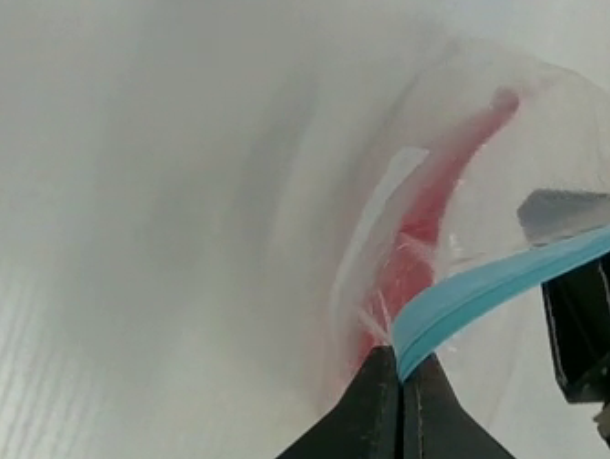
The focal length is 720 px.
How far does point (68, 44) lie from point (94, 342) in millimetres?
84

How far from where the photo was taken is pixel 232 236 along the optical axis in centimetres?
24.2

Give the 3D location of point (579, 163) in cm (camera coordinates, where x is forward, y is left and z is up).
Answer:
(36.0, -14.3, 3.5)

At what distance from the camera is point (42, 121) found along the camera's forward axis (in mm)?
202

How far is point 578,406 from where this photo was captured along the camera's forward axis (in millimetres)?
397

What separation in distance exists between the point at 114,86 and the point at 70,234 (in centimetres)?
4.4

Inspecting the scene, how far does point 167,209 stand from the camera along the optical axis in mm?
227

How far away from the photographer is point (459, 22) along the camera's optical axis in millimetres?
294

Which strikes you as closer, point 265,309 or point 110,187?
point 110,187

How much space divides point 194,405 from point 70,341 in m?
0.05

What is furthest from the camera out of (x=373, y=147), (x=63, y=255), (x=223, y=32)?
(x=373, y=147)

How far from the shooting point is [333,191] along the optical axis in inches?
10.46

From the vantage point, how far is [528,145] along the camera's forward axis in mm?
333

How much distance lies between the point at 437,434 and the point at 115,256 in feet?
0.48

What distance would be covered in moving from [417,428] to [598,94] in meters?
0.32

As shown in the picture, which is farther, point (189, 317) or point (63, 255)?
point (189, 317)

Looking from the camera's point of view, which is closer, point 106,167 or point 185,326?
point 106,167

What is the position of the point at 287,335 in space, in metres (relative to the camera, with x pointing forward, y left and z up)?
(0.262, 0.006, -0.039)

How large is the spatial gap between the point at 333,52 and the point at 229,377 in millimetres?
120

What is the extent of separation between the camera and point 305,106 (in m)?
0.25

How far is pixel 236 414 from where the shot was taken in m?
0.25

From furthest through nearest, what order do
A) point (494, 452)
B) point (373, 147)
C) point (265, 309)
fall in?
1. point (373, 147)
2. point (265, 309)
3. point (494, 452)

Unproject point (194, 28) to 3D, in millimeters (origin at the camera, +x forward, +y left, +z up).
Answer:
(225, 33, 60)
